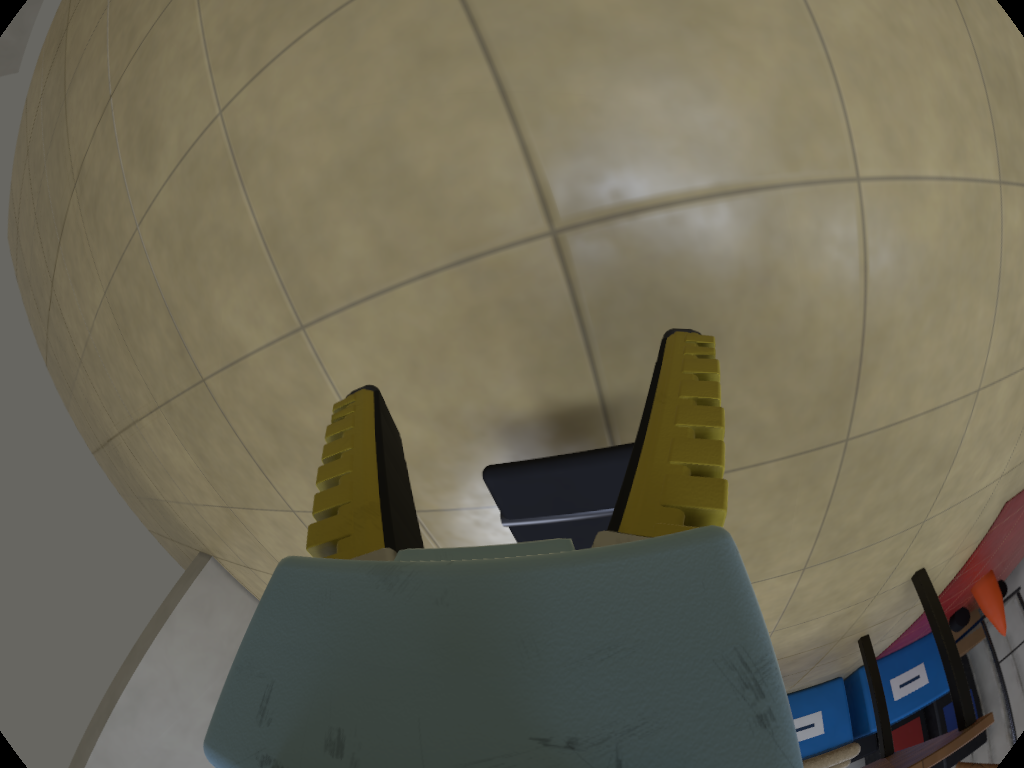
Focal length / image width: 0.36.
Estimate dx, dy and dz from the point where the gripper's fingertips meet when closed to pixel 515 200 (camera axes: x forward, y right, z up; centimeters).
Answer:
(32.8, 0.2, 25.3)

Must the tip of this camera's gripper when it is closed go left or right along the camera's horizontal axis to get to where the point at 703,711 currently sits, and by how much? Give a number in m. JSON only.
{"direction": "right", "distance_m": 0.017}

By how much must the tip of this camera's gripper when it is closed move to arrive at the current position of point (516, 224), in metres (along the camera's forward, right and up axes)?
(0.345, 0.003, 0.223)

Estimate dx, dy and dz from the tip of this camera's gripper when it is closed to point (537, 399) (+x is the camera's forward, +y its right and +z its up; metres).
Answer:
(0.483, 0.040, -0.024)

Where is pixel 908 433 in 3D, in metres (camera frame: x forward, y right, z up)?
(0.490, 0.892, -0.111)

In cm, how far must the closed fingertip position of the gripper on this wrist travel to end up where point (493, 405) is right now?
50.8

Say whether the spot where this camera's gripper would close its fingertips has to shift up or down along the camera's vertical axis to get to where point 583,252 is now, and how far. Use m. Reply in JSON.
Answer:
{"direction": "up", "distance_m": 0.184}

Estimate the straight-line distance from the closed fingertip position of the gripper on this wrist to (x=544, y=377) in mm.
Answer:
462

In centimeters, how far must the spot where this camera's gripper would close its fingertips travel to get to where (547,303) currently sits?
41.7

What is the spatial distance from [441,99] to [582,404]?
1.713ft

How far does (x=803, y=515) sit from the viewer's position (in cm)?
65.2

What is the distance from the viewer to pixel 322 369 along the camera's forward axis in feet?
2.239

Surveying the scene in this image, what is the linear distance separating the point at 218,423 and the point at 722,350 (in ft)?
4.200

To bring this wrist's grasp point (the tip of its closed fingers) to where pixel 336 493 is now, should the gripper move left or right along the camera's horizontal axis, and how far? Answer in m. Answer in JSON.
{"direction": "left", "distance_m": 0.048}

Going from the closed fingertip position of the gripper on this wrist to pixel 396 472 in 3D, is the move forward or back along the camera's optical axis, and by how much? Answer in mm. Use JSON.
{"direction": "back", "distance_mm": 32}

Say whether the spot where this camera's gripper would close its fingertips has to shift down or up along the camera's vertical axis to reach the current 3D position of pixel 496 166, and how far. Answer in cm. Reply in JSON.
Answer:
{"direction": "up", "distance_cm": 29.8}

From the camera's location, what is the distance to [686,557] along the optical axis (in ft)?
0.137

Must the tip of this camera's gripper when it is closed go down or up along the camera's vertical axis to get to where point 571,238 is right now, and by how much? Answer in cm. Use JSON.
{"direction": "up", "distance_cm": 20.2}

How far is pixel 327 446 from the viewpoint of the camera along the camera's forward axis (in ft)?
0.349

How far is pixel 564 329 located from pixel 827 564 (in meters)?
1.071
